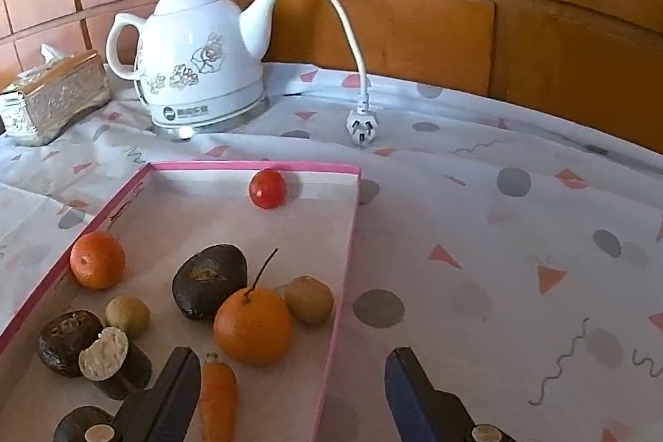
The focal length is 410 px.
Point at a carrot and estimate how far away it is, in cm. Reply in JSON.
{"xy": [218, 403], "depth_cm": 17.4}
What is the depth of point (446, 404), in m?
0.085
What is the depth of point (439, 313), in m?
0.227
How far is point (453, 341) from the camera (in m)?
0.212
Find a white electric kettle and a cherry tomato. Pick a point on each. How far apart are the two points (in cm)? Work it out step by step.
White electric kettle: at (199, 72), depth ~ 39.9 cm
Cherry tomato: at (269, 185), depth ~ 30.0 cm
Gap across the image ~ 16.2 cm
Depth gap = 39.9 - 30.0 = 9.9 cm
Straight-line distance = sqrt(gap across the image**2 + depth gap**2) = sqrt(16.2**2 + 9.9**2) = 19.0 cm
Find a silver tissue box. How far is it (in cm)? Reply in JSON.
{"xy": [49, 96], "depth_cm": 50.0}
